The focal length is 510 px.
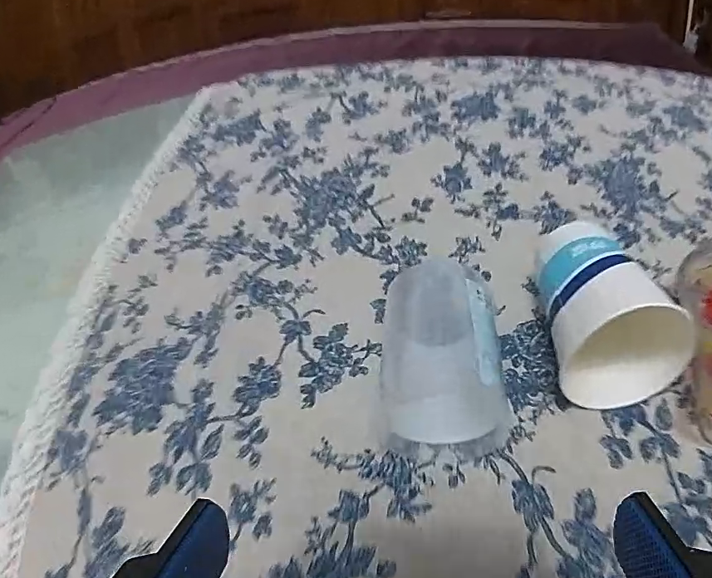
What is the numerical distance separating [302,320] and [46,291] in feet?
0.816

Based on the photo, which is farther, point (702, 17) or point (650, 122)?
point (702, 17)

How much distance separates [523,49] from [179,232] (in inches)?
32.21

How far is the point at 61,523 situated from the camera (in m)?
0.228

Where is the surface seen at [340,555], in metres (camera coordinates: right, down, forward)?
(-0.009, 0.116, 0.202)

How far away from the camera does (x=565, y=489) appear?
0.680ft

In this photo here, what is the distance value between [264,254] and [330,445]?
157mm

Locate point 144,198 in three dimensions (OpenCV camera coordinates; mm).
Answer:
(-196, -88, 442)

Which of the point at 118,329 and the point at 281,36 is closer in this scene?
the point at 118,329

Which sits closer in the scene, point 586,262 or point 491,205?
point 586,262

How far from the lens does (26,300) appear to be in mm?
382

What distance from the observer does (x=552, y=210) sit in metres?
0.348

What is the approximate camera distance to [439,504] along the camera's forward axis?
0.700 feet

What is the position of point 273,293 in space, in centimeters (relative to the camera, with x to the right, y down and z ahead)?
(-5.3, 0.2, 32.6)

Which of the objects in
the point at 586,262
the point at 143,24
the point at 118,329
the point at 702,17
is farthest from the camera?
the point at 143,24

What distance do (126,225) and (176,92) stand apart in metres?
0.679

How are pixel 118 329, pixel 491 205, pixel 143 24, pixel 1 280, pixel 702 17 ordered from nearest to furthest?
pixel 118 329 → pixel 491 205 → pixel 1 280 → pixel 702 17 → pixel 143 24

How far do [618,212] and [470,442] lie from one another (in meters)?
0.222

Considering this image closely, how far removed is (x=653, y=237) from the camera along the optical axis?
1.046ft

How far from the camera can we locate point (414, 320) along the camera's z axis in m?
0.232

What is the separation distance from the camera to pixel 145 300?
34.2 cm

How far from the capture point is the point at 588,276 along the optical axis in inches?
8.85

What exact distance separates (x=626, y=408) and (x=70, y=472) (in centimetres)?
31.2
